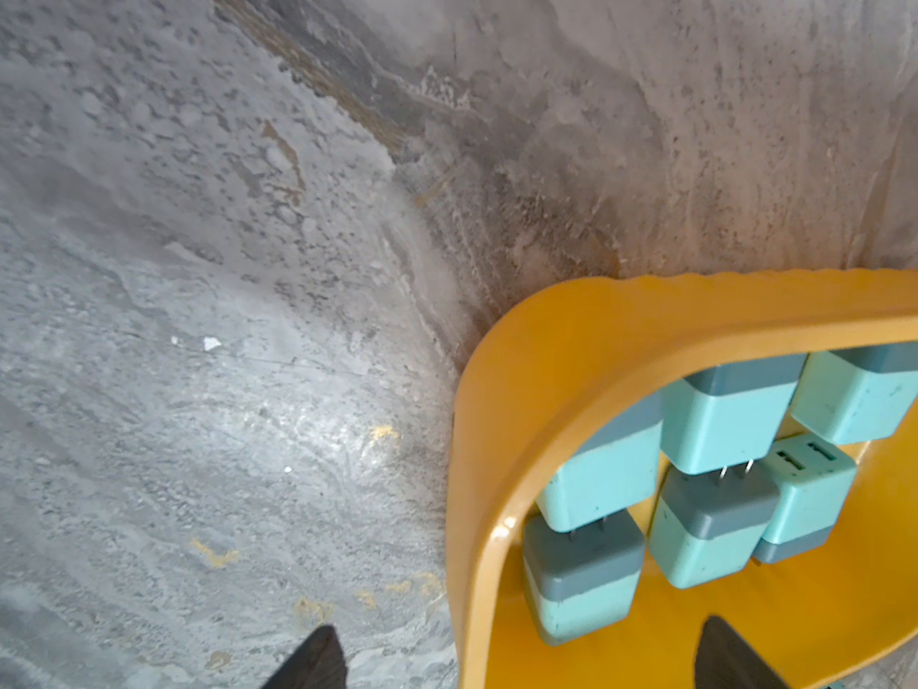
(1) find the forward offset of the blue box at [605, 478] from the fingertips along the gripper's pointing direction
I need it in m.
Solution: 0.055 m
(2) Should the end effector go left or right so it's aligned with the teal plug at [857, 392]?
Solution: Right
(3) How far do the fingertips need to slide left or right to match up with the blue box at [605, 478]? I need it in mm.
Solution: Right 26 mm
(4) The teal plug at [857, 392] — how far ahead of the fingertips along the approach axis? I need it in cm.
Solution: 9.2 cm
